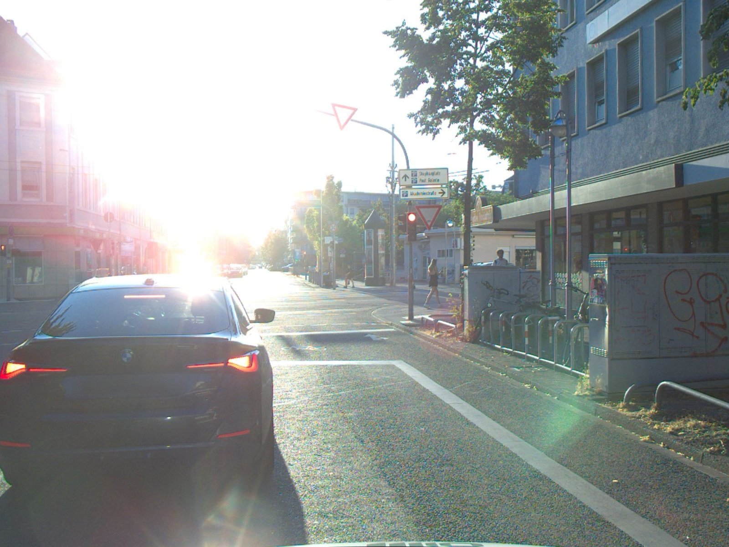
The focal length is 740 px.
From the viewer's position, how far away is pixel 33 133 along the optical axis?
40187 millimetres

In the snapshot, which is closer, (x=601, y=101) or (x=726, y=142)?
(x=726, y=142)

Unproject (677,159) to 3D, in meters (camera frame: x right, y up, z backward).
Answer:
(6.85, 2.38, -15.91)

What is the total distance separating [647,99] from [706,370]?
9957mm

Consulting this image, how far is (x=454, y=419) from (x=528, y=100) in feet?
34.1

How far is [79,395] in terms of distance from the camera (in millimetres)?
4564

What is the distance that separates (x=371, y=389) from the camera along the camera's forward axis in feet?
31.5

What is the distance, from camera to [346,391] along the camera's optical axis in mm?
9366

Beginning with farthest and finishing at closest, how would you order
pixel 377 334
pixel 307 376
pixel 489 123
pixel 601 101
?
pixel 601 101 > pixel 377 334 > pixel 489 123 > pixel 307 376

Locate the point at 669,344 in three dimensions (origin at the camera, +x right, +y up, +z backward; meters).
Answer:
(3.70, -0.82, -8.84)

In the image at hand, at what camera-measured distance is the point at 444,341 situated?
49.5 feet

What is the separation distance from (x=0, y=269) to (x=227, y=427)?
3926 centimetres

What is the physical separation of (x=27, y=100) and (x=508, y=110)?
32439 millimetres

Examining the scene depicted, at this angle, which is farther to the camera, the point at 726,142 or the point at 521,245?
the point at 521,245

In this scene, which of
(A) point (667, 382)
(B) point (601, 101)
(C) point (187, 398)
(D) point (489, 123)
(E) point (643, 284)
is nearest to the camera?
(C) point (187, 398)

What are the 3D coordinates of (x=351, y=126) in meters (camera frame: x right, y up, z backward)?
(-0.36, 4.13, -21.58)

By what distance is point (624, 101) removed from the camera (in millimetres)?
18406

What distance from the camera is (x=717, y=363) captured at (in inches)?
353

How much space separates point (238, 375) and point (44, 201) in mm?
39683

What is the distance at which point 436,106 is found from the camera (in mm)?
16514

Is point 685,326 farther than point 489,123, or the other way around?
point 489,123

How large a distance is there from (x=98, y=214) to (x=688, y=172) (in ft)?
140

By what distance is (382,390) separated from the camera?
951 cm
